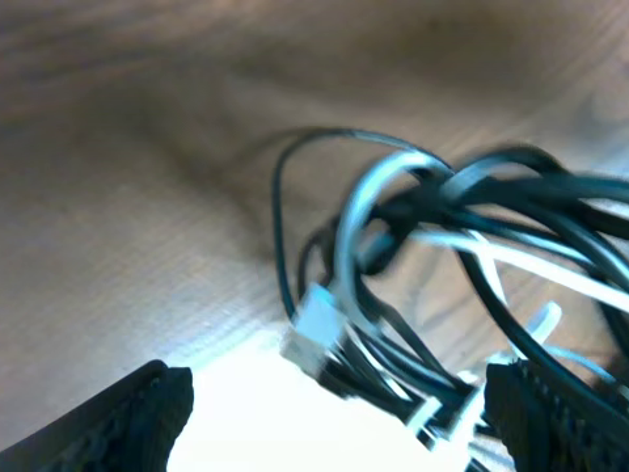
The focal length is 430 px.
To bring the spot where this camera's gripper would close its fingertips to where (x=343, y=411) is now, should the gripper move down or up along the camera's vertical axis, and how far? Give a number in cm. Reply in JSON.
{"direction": "down", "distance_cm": 7.7}

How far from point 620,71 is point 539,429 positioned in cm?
41.5

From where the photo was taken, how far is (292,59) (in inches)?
10.63

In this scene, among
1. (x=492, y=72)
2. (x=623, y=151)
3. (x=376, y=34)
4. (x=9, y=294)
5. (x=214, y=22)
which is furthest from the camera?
(x=623, y=151)

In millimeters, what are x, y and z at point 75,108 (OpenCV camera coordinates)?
(-126, -68, 233)

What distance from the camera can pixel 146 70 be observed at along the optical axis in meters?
0.244

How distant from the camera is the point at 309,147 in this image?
27.1 cm

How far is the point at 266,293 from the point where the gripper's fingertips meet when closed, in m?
0.167

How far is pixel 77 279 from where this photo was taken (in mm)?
230

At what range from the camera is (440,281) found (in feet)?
0.969

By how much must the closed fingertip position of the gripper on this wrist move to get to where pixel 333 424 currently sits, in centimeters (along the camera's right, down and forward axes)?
(0.7, 8.4, 17.1)

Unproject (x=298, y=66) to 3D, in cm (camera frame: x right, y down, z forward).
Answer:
(-1.0, -10.8, 27.1)

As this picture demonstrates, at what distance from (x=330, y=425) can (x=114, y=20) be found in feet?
0.878

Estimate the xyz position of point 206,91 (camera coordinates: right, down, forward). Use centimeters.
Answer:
(-6.3, -8.5, 25.3)

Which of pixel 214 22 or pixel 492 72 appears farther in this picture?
pixel 492 72

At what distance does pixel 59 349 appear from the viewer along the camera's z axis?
0.225 meters

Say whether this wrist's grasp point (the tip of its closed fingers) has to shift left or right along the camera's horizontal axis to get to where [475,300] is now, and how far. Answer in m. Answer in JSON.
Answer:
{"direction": "right", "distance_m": 0.112}

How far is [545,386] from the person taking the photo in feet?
0.256

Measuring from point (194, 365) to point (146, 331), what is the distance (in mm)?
33

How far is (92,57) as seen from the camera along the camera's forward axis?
23.6 centimetres

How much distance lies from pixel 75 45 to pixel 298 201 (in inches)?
5.74

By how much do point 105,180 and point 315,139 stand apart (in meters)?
0.123

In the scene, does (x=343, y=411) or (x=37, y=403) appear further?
(x=343, y=411)

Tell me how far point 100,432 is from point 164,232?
184mm

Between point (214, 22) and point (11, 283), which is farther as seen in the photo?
point (214, 22)

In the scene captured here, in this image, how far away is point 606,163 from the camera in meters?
0.352

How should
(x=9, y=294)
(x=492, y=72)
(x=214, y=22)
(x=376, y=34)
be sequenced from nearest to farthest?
(x=9, y=294), (x=214, y=22), (x=376, y=34), (x=492, y=72)
